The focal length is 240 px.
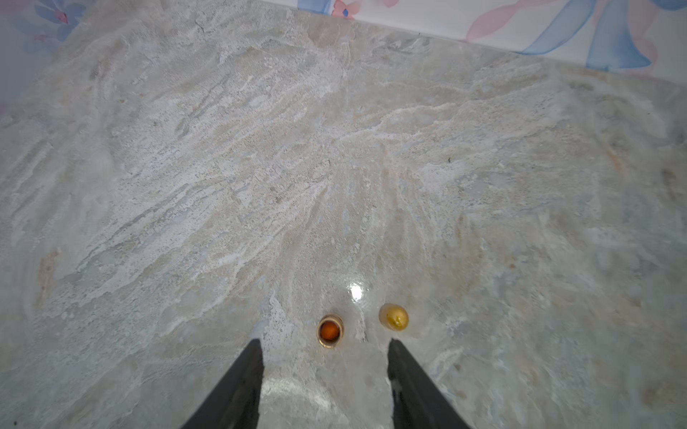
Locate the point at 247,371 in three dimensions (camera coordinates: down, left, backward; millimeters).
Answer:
(46, 26, -76)

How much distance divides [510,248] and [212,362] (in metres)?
0.279

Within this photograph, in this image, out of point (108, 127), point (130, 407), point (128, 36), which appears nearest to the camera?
point (130, 407)

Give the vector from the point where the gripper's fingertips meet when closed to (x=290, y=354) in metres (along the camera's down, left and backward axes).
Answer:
(0.059, 0.032, -0.107)

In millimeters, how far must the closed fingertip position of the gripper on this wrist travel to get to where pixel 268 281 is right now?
139

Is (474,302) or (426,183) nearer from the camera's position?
(474,302)

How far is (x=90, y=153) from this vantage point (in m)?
0.280

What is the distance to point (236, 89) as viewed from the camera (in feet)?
0.964

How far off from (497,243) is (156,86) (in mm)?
422

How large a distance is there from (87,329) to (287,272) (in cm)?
18.9

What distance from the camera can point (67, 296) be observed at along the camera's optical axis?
0.758 feet

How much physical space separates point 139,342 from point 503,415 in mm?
304

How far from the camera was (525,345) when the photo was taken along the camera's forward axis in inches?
7.60

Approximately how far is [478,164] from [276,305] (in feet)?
0.774

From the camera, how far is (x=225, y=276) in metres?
0.226

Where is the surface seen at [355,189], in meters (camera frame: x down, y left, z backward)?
(-0.024, -0.027, -0.244)

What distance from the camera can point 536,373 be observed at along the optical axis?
187 mm

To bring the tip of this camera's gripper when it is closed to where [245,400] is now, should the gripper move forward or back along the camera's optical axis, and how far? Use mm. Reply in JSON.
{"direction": "back", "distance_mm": 20}

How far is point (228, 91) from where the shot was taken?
29.4 cm

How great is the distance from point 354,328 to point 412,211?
0.377 feet

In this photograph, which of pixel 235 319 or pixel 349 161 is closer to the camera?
pixel 235 319

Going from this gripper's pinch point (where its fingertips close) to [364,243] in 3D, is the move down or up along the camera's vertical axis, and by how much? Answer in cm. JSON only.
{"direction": "up", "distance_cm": 2.5}

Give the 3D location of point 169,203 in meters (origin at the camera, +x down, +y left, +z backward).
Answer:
(-0.011, 0.167, -0.253)

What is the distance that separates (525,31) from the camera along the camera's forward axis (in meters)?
0.277

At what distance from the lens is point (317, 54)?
0.303 metres

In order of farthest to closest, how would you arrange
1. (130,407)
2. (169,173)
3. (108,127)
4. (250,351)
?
1. (108,127)
2. (169,173)
3. (130,407)
4. (250,351)
